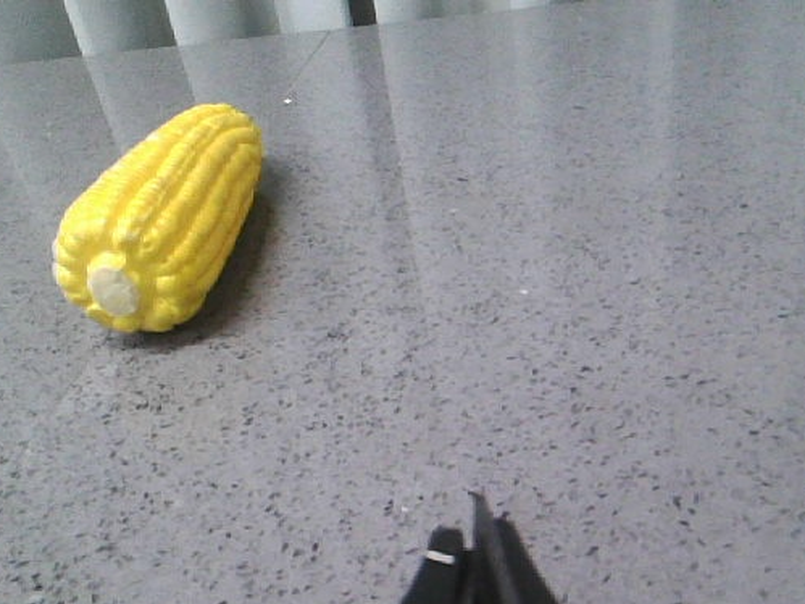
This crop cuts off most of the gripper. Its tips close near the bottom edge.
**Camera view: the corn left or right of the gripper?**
left

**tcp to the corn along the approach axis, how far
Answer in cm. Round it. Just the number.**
15

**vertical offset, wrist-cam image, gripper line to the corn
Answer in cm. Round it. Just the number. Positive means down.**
-2

